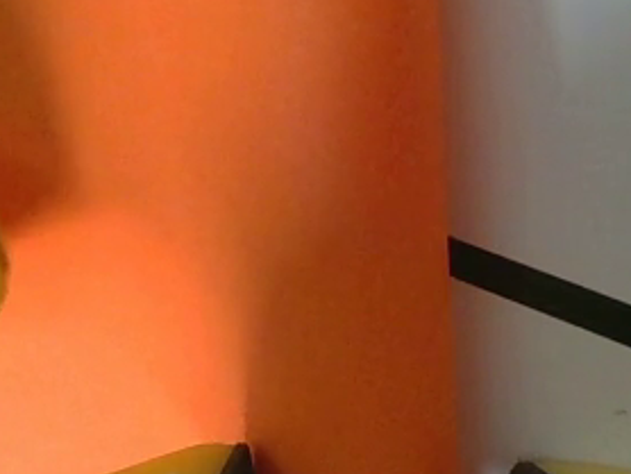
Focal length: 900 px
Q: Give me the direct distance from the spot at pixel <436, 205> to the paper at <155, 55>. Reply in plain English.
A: The distance of the spot at pixel <436, 205> from the paper at <155, 55> is about 1.2in.
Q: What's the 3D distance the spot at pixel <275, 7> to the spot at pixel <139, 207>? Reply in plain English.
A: Going straight from the spot at pixel <275, 7> to the spot at pixel <139, 207> covers 1.2in.
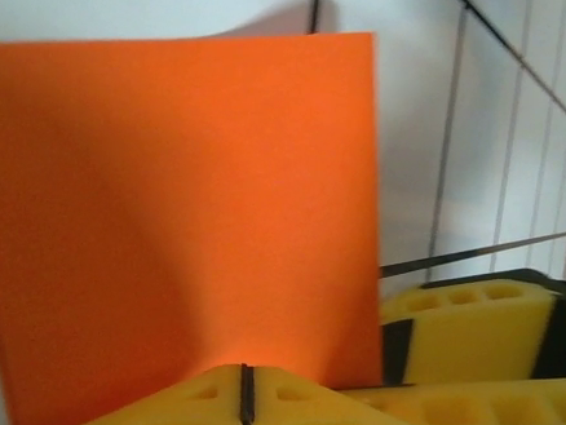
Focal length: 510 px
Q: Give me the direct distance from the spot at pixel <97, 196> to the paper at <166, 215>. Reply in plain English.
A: The distance of the spot at pixel <97, 196> from the paper at <166, 215> is about 0.6in.
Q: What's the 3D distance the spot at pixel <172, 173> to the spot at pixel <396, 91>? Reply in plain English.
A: Going straight from the spot at pixel <172, 173> to the spot at pixel <396, 91> covers 3.6in.
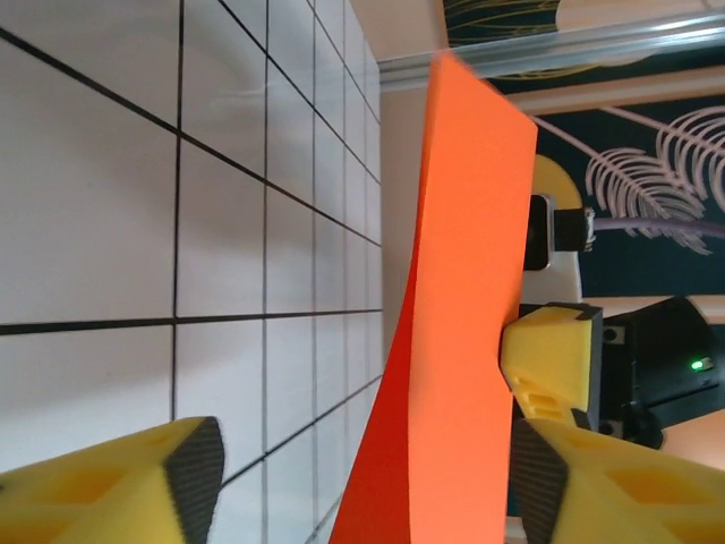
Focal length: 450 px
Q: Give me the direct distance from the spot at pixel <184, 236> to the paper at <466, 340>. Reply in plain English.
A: The distance of the spot at pixel <184, 236> from the paper at <466, 340> is about 6.5in.
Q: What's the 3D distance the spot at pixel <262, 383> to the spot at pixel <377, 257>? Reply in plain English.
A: Going straight from the spot at pixel <262, 383> to the spot at pixel <377, 257> covers 15.6in.
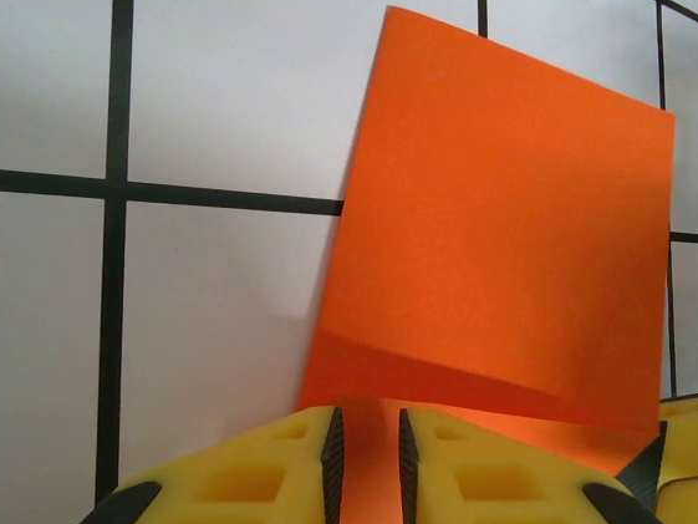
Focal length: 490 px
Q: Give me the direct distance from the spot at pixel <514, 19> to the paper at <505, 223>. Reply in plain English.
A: The distance of the spot at pixel <514, 19> from the paper at <505, 223> is about 2.7in.
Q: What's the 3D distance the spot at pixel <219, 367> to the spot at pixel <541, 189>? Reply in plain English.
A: Going straight from the spot at pixel <219, 367> to the spot at pixel <541, 189> covers 4.4in.
